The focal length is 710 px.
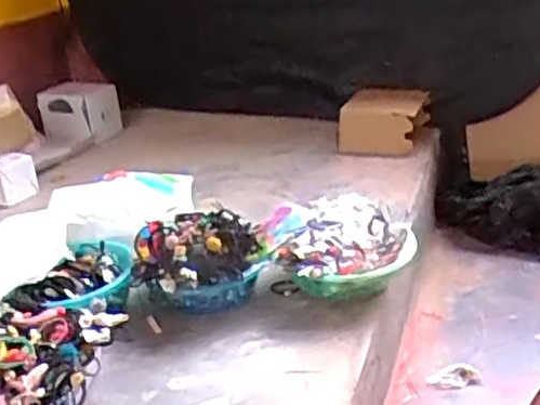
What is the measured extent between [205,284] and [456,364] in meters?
0.508

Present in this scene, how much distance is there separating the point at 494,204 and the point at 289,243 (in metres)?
0.680

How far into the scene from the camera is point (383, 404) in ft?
3.893

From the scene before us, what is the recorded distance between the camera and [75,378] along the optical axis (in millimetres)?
885

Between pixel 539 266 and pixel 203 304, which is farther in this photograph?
pixel 539 266

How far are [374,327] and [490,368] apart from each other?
0.337 metres

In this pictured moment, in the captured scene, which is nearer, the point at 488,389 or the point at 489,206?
the point at 488,389

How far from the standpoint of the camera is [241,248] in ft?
3.748

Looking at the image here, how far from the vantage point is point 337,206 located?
4.005ft

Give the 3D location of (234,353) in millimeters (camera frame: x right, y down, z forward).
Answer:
(-54, 228, 1067)

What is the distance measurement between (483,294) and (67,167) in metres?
1.134

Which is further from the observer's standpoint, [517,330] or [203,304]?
[517,330]

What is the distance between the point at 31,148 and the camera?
188.0cm

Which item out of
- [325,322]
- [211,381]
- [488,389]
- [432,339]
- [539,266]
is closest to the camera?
[211,381]

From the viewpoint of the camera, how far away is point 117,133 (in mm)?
2170

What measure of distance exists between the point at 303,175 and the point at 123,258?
542 millimetres

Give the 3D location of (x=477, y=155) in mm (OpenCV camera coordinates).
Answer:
(559, -127, 1939)

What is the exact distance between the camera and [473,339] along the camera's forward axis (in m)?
1.366

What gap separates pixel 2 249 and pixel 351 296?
2.106ft

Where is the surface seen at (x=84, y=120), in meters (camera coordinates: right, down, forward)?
(-0.553, -0.244, 2.095)

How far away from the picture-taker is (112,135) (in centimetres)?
212.0

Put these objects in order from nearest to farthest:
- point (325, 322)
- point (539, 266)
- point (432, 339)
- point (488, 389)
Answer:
point (325, 322), point (488, 389), point (432, 339), point (539, 266)

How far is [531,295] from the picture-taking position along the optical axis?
1.505m
